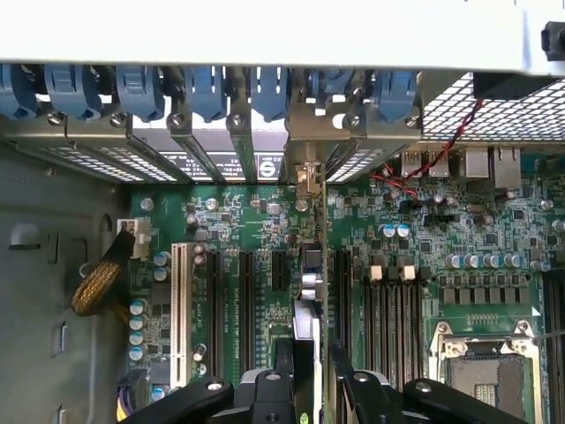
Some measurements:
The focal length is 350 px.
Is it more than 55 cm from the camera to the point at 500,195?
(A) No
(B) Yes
A
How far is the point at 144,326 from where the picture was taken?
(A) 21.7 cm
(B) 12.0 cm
A
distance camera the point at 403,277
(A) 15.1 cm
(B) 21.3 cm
B
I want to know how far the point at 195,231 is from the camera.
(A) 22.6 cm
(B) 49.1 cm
A
